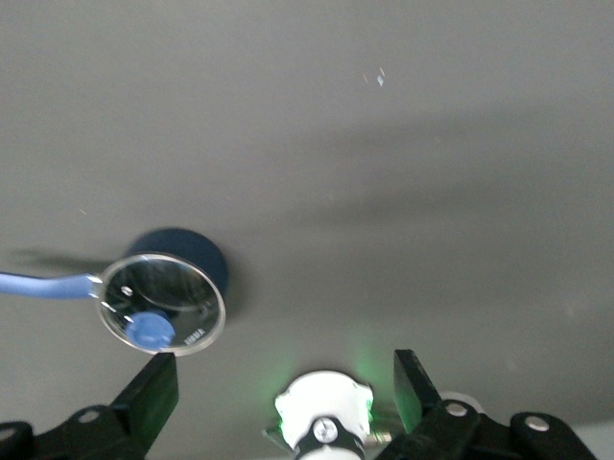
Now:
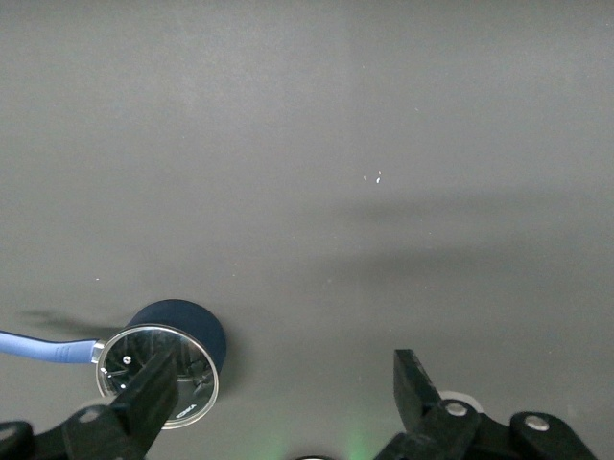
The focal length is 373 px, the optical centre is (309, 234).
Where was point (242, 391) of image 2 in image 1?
[248, 315]
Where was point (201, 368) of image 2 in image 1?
[205, 295]
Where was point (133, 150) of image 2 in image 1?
[100, 60]
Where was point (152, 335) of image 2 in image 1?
[150, 265]
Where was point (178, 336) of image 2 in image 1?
[178, 265]
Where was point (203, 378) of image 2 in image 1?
[208, 304]
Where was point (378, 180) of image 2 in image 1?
[380, 81]
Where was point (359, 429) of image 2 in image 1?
[365, 342]
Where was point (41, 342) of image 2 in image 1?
[35, 279]
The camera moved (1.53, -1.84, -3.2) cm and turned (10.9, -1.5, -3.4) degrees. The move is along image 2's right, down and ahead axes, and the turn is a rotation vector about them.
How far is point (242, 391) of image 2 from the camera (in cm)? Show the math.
Match in image 1: (248, 315)
Lens distortion: small
With the camera's turn undone = (248, 315) rotated by (-10.9, 1.5, 3.4) degrees = (247, 389)
Parallax in x = 247 − 242 = 5 px, too small to triangulate
Estimated depth ≈ 63.3 cm
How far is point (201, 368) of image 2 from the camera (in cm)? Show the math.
Match in image 1: (205, 295)
Lens distortion: small
With the camera's turn undone = (205, 295) rotated by (-10.9, 1.5, 3.4) degrees = (205, 364)
Parallax in x = 205 − 201 = 4 px, too small to triangulate
Estimated depth ≈ 55.6 cm
